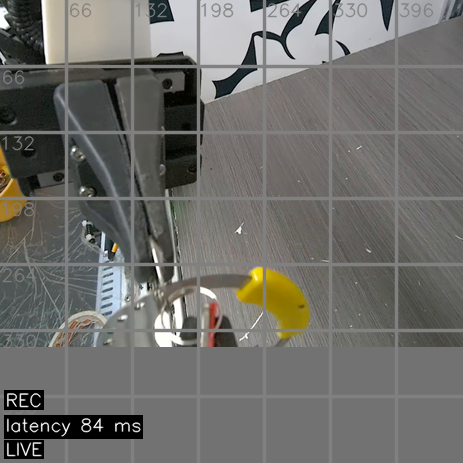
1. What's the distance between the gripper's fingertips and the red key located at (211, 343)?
1.7 cm
